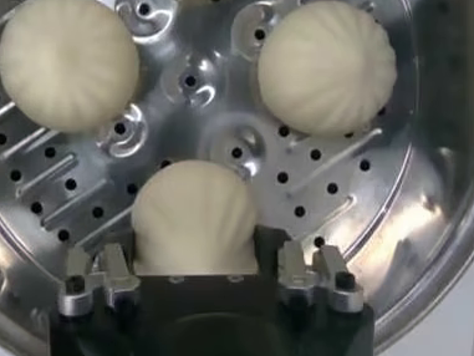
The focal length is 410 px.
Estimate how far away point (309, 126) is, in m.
0.22
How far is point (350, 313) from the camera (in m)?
0.15
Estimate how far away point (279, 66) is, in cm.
20.9
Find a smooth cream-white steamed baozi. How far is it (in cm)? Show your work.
Location: (327, 74)
Edge pixels: (259, 68), (395, 68)
Apparent size = 395 - 259 = 136 px
Actual size ≈ 6.8 cm
Depth = focal length · actual size / apparent size = 410 · 6.8 / 136 = 20.5 cm
